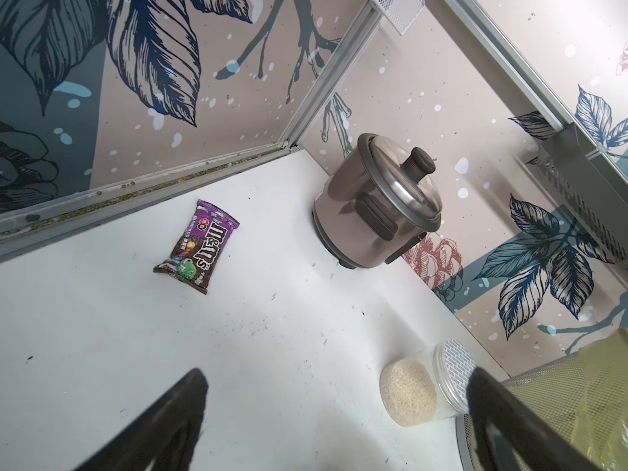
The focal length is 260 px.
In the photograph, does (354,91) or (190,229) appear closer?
(190,229)

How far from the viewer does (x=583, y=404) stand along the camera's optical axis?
1.026 ft

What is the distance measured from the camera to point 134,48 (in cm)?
27.0

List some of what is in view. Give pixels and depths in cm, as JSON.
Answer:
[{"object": "candy packet", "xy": [197, 247], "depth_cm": 33.8}]

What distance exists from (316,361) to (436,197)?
0.322 m

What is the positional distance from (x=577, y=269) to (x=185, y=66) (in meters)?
0.837

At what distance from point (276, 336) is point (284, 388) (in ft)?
0.191

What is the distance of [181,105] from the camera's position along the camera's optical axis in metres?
0.372

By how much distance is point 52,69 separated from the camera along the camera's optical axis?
23.7 centimetres

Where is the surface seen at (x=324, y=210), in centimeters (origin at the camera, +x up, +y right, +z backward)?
(4.2, 2.0, -47.2)

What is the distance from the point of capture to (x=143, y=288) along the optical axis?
29.3 centimetres

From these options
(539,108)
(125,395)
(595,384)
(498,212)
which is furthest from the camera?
(498,212)

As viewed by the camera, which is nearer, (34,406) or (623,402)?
(34,406)

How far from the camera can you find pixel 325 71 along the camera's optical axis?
0.594 meters

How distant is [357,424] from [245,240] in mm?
283

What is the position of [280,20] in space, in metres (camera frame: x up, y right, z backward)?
(0.295, -0.048, -0.386)

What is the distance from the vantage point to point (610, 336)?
344 millimetres

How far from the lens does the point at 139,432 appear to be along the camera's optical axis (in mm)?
72
